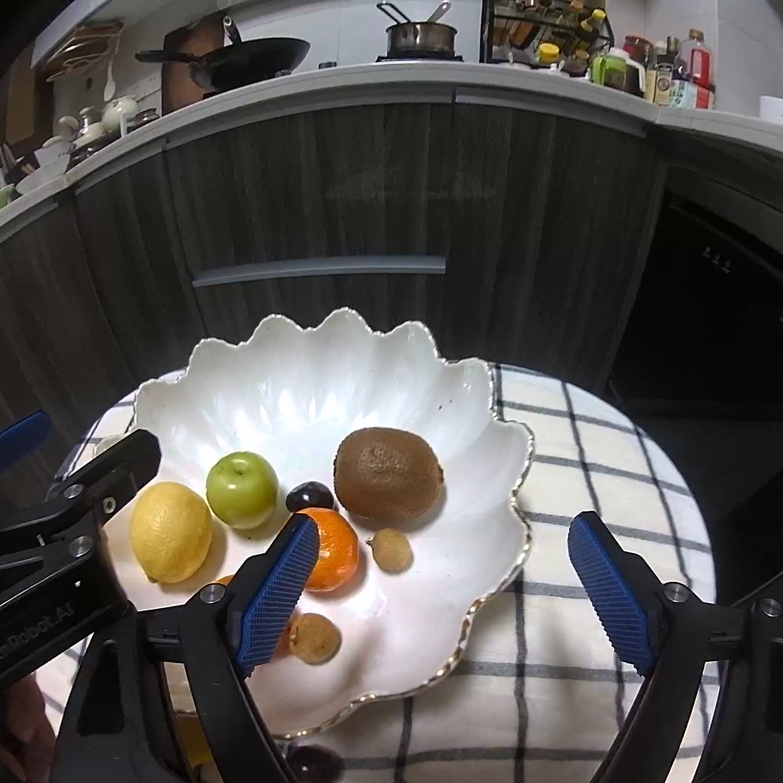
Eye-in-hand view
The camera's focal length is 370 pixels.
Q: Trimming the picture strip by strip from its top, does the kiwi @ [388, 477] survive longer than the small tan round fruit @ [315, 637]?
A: no
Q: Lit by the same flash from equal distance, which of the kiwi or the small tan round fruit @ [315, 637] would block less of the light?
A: the small tan round fruit
